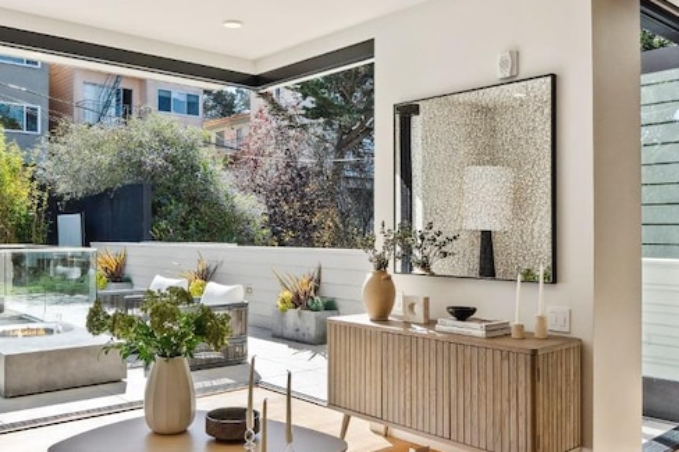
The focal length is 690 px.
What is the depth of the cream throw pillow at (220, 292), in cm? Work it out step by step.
Edge pixels: (200, 298), (246, 298)
Physical span ≈ 40.3 cm
Span in the image = 246 - 200 = 46 px
Depth = focal length · physical span / span in the image = 690 · 40.3 / 46 = 604.5 cm
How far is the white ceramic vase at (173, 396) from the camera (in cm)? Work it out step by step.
Edge pixels: (169, 357), (169, 435)
Physical span ≈ 30.9 cm
Span in the image = 435 - 357 = 78 px
Depth = focal length · physical span / span in the image = 690 · 30.9 / 78 = 273.3 cm
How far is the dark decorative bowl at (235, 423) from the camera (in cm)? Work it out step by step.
Edge pixels: (204, 425), (259, 425)
Physical span ≈ 20.8 cm
Span in the image = 259 - 204 = 55 px
Depth = focal length · physical span / span in the image = 690 · 20.8 / 55 = 260.9 cm
